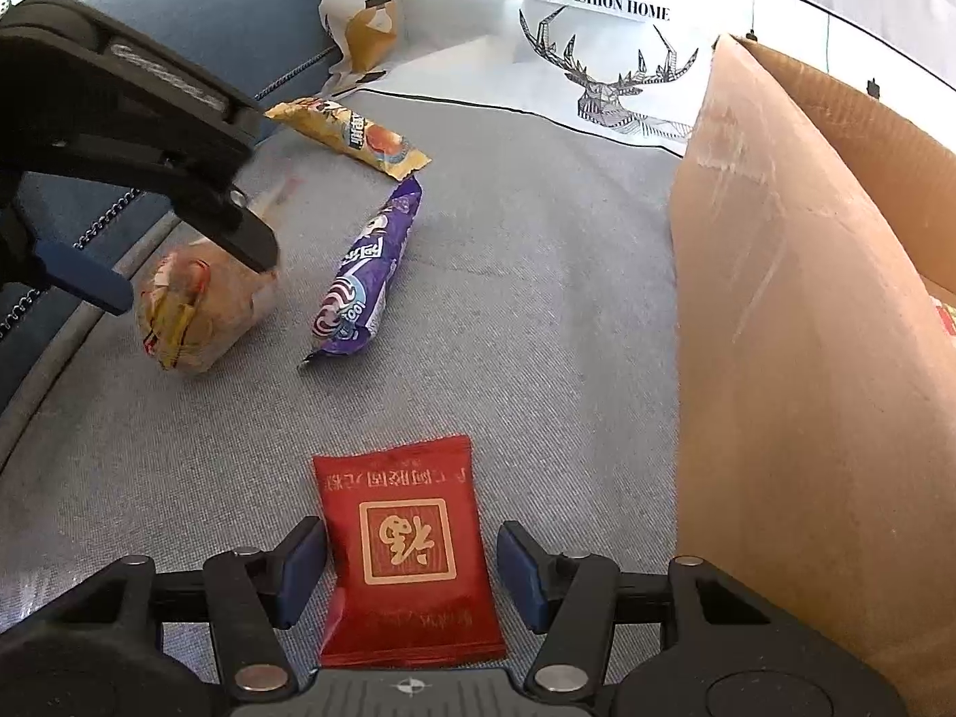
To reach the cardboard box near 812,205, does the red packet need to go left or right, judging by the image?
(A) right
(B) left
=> A
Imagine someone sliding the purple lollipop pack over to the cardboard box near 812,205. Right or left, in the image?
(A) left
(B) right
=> B
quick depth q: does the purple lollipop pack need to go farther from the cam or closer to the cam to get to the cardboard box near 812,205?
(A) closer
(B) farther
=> A
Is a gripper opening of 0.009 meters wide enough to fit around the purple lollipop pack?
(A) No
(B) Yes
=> A
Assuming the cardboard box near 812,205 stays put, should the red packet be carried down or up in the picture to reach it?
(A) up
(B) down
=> A
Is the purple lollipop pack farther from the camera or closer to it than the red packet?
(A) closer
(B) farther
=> B
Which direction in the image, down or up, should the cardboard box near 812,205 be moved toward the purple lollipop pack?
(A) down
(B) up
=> A
